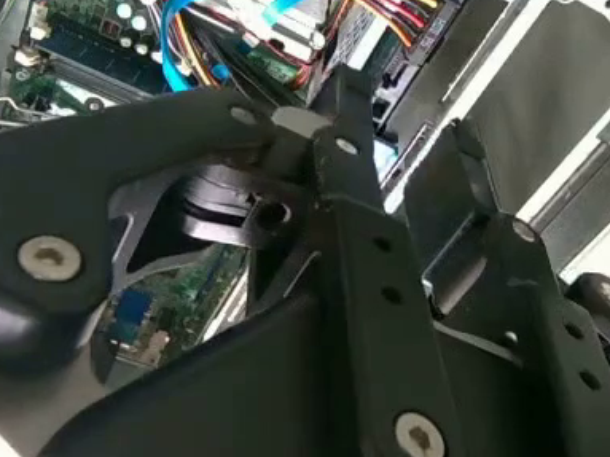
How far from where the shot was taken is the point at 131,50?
1.159 ft

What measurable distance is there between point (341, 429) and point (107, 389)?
2.6cm

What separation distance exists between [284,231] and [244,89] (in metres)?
0.21

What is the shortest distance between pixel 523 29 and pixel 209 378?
0.545ft

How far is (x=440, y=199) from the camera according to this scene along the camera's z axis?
0.13m

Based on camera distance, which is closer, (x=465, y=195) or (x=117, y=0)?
(x=465, y=195)

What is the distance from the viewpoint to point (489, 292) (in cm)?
10.8

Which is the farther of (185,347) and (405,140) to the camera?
(185,347)

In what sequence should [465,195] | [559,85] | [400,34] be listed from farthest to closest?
[559,85] > [400,34] > [465,195]

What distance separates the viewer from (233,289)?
0.38 meters

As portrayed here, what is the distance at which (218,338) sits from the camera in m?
0.08

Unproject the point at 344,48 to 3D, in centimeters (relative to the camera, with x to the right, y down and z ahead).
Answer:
(1.6, -7.0, 24.2)

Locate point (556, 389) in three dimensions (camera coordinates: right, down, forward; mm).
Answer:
(32, 20, 80)

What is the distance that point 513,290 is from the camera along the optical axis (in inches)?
3.98

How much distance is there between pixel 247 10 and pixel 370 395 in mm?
255

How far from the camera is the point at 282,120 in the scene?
0.12 m

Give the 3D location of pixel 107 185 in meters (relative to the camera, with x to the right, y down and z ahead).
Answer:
(-0.025, -0.006, 0.082)

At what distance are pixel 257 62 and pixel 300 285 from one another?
23.4 cm

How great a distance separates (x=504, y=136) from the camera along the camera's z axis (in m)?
0.31

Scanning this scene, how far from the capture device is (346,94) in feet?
0.45

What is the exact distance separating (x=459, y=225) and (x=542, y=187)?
10.9 cm

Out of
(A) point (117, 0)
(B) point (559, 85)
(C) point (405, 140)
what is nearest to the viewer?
(C) point (405, 140)

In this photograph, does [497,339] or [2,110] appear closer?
[497,339]
